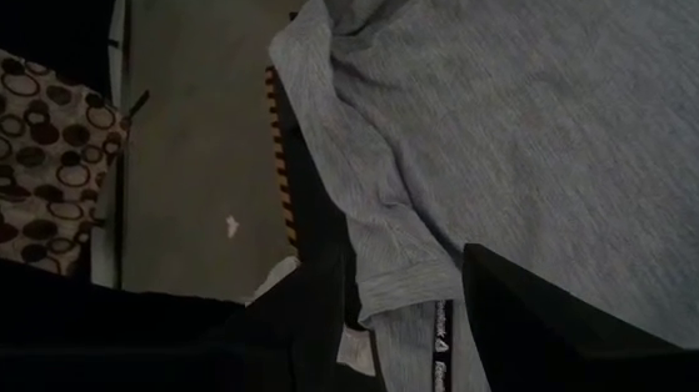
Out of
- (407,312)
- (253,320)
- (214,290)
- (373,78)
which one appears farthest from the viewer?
(214,290)

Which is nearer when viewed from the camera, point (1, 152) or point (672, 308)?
point (672, 308)

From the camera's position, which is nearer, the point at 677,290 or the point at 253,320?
the point at 253,320

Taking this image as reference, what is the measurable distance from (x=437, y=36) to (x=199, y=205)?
5.037 ft

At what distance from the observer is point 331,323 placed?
0.09 m

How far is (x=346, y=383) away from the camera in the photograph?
1056 millimetres

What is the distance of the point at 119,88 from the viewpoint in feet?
7.08

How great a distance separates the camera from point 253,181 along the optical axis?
1.48m

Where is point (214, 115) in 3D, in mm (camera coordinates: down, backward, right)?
(-330, -1679, -551)

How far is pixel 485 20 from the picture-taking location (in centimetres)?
22.4

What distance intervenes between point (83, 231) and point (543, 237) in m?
1.95

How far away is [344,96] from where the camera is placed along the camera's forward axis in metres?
0.26

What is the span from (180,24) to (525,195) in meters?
2.14

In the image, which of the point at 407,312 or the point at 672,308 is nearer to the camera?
the point at 672,308

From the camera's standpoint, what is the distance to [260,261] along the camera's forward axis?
1.39 metres

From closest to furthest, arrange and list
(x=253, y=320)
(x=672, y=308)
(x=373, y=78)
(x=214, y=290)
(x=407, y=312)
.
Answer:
(x=253, y=320)
(x=672, y=308)
(x=407, y=312)
(x=373, y=78)
(x=214, y=290)

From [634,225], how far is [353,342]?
0.92 meters

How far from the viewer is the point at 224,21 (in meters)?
1.75

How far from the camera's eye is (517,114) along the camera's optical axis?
0.20 metres

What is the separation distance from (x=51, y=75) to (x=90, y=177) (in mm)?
472

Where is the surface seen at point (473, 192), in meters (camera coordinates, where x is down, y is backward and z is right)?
(-0.002, -0.212, 0.065)

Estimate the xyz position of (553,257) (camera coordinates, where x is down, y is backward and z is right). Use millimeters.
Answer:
(28, -181, 93)
